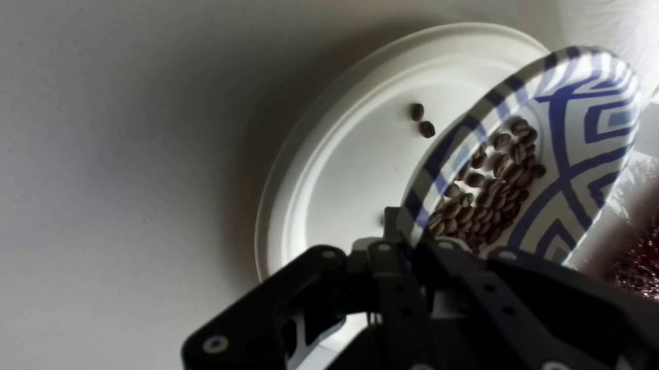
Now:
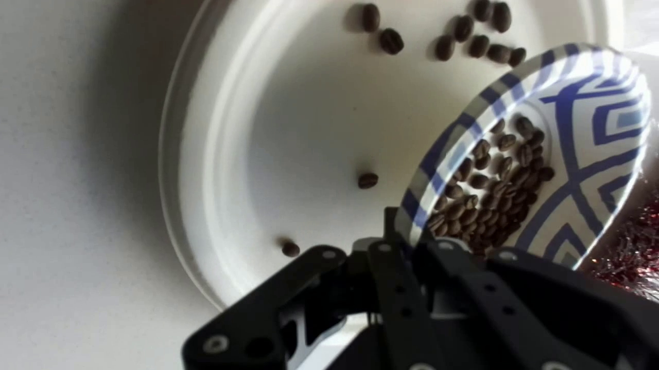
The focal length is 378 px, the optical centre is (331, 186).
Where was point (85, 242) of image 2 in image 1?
[189, 280]
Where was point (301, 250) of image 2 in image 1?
hidden
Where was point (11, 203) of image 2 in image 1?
[150, 255]
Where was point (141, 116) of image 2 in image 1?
[233, 198]
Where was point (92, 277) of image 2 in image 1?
[190, 304]
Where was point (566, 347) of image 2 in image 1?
on the gripper
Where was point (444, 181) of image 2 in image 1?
moved
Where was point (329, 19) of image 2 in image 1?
[357, 132]
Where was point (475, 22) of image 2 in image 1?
hidden
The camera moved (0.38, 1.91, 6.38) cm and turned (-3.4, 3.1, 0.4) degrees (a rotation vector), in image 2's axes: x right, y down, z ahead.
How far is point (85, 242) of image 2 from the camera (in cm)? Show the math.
Match in image 1: (189, 280)
Lens distortion: small
Without the rotation = (189, 280) rotated by (3.4, -3.1, -0.4) degrees = (168, 259)
Shift in x = 168 − 85 = 83 px
Pixels from centre = 168 − 331 = -163 px
Depth = (focal length × move right − pixels from centre × move ahead) ÷ shift = (378 × 0.38 − (-163) × 6.38) ÷ 83 = (143.64 − (-1039.94)) ÷ 83 = 1183.58 ÷ 83 = 14.3 cm
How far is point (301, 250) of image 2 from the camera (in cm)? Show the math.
Match in image 1: hidden, so can't triangulate
Estimated depth ≈ 18.5 cm
